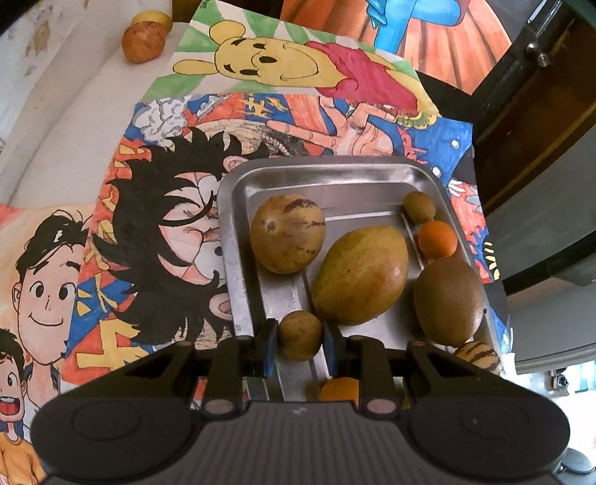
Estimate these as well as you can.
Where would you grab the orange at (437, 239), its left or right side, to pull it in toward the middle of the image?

Left

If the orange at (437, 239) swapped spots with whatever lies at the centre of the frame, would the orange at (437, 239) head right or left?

Left

